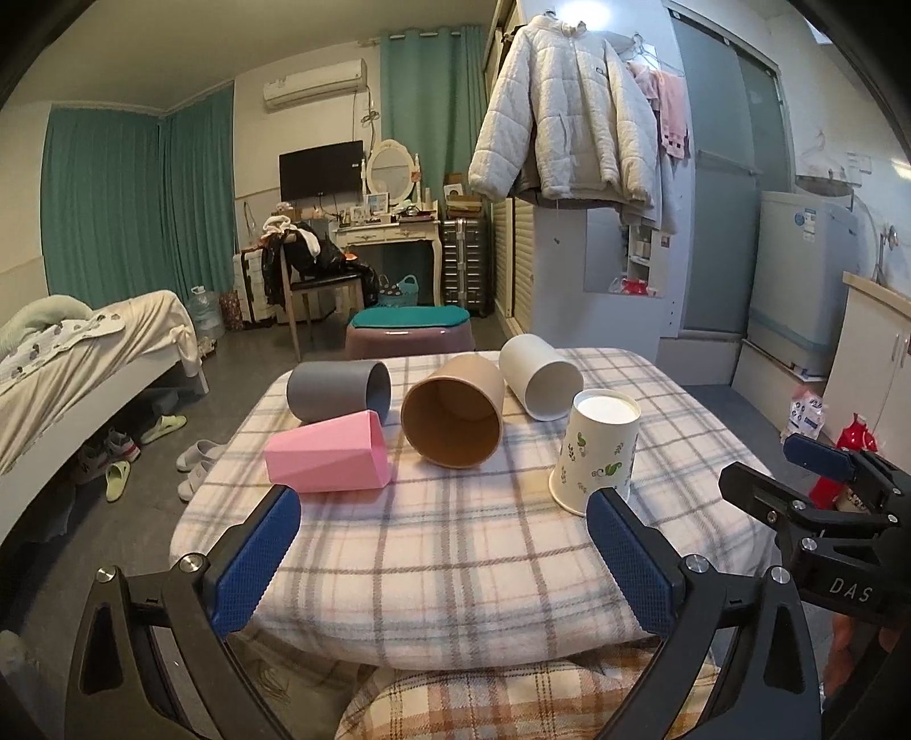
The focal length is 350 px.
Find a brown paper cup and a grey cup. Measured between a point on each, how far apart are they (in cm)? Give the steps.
Brown paper cup: at (454, 412), depth ≈ 37.6 cm
Grey cup: at (324, 391), depth ≈ 34.8 cm
Gap in the image plane ≈ 13.6 cm
Depth gap = 37.6 - 34.8 = 2.8 cm
Straight-line distance = sqrt(gap in the image plane^2 + depth gap^2) = sqrt(13.6^2 + 2.8^2) = 13.9 cm
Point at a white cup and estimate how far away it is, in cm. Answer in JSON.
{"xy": [602, 430], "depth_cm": 22.1}
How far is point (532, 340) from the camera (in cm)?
40.2
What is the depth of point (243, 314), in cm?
257.6
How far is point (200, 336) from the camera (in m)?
2.337
